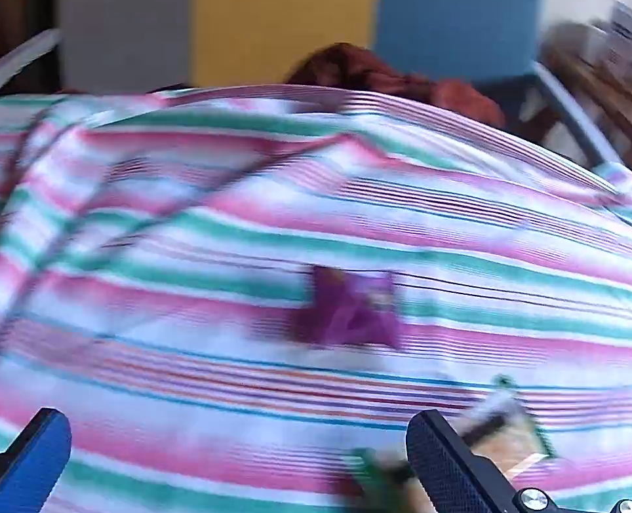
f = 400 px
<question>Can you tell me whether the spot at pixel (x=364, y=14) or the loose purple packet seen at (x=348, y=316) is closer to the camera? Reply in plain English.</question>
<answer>Looking at the spot at pixel (x=364, y=14) and the loose purple packet seen at (x=348, y=316), the camera sits closer to the loose purple packet seen at (x=348, y=316).</answer>
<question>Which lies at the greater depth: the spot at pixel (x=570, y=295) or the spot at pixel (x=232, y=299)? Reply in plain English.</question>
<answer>Looking at the spot at pixel (x=570, y=295) and the spot at pixel (x=232, y=299), the one further back is the spot at pixel (x=570, y=295).</answer>
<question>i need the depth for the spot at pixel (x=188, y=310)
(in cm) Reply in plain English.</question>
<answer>From the lens, the spot at pixel (x=188, y=310) is about 23.4 cm away.</answer>
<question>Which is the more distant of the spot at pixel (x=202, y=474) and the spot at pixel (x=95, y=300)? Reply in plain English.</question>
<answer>Between the spot at pixel (x=202, y=474) and the spot at pixel (x=95, y=300), the object deeper in the scene is the spot at pixel (x=95, y=300).</answer>
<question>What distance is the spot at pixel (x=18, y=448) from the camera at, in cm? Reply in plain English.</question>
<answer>The distance between the lens and the spot at pixel (x=18, y=448) is 6.7 cm.</answer>
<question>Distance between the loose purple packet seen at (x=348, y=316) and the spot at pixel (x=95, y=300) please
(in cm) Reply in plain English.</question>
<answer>A string stretched from the loose purple packet seen at (x=348, y=316) to the spot at pixel (x=95, y=300) would measure 15.5 cm.</answer>
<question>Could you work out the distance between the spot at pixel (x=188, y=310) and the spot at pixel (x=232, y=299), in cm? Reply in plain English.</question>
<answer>The distance from the spot at pixel (x=188, y=310) to the spot at pixel (x=232, y=299) is 2.8 cm.</answer>
